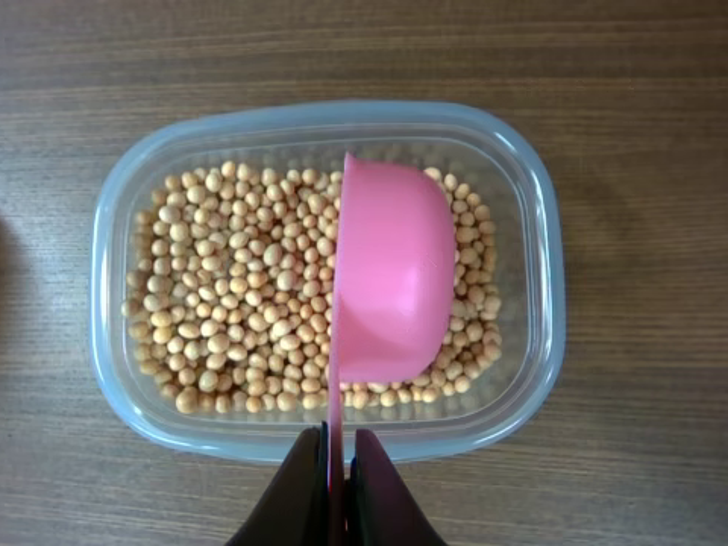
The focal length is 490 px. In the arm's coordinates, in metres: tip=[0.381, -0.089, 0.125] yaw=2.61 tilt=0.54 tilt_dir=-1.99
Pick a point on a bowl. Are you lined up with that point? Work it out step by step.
Bowl: pixel (443, 135)
Where the gripper would land: (355, 390)
Offset right in the image ≈ 0.031 m
Offset up in the image ≈ 0.090 m
Image right, in the arm's axes = (cos(yaw), sin(yaw)) = (cos(2.61), sin(2.61)) = (-0.862, 0.507)
Image up, in the arm's axes = (-sin(yaw), cos(yaw)) = (-0.507, -0.862)
Move = offset right × image right + offset up × image up = 0.031 × (-0.862, 0.507) + 0.090 × (-0.507, -0.862) = (-0.072, -0.062) m
Goal = tip + move = (0.381, -0.089) + (-0.072, -0.062) = (0.309, -0.151) m
Length of the move = √((-0.072)² + (-0.062)²) = 0.095 m
Lined up (within 0.02 m)? 0.095 ≥ 0.02, so no
